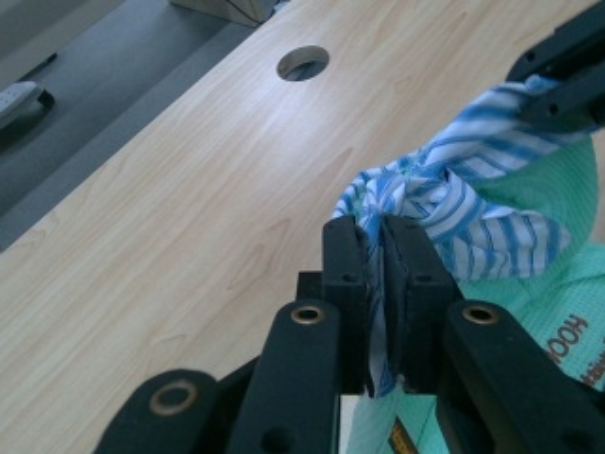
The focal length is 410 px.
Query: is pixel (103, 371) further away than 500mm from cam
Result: no
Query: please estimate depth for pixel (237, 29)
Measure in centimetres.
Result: 141.6cm
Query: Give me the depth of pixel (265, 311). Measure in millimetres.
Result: 248mm
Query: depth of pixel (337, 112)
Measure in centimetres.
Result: 32.1cm
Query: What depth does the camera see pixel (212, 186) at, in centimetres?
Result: 31.5cm
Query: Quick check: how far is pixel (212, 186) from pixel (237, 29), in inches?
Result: 50.6in
